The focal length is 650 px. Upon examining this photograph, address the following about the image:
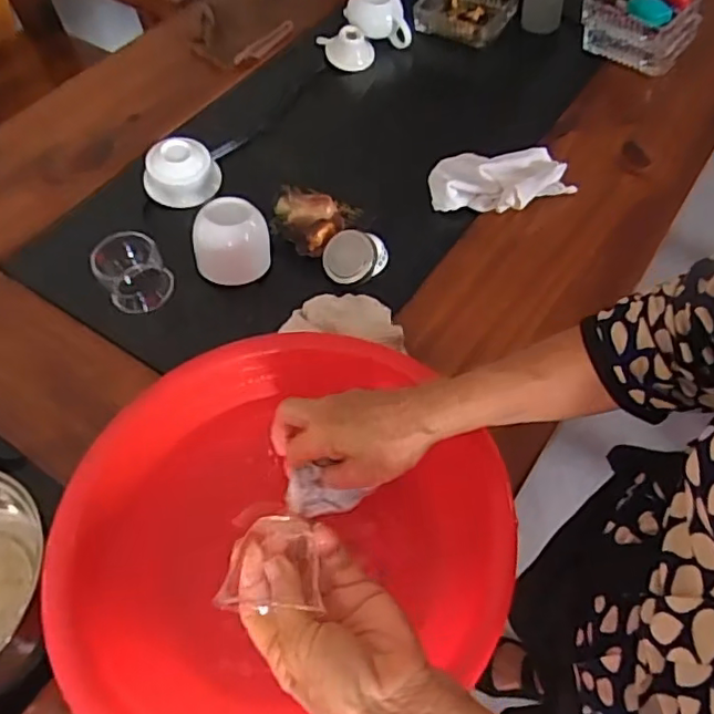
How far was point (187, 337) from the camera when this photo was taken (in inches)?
26.20

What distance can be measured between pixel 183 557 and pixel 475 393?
0.252m

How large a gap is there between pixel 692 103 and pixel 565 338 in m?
0.595

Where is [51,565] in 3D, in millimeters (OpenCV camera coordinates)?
(-200, 137, 457)

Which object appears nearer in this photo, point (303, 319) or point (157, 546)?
point (157, 546)

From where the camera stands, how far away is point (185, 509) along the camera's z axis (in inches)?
20.20

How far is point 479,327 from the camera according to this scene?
0.634 meters

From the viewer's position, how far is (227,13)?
2.981 feet

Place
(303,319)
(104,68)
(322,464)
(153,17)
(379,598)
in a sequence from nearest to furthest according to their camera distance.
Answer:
1. (379,598)
2. (322,464)
3. (303,319)
4. (104,68)
5. (153,17)

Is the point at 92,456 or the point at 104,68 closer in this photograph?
the point at 92,456

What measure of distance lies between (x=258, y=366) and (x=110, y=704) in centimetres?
24.3

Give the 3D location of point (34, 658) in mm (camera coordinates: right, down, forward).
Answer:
(-227, 214, 496)

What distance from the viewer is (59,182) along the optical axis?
2.542 feet

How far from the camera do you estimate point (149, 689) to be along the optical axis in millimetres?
428

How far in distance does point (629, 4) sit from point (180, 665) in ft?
2.834

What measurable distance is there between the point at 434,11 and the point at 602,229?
453 millimetres

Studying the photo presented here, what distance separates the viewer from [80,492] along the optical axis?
0.485 metres

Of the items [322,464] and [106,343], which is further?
[106,343]

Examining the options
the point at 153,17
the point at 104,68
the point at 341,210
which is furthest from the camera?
the point at 153,17

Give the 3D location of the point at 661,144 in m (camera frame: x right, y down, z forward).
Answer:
(0.374, -0.261, 0.757)

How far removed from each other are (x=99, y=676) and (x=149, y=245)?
40.0 cm

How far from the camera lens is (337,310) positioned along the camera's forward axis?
2.027ft

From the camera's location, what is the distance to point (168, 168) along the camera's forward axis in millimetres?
730
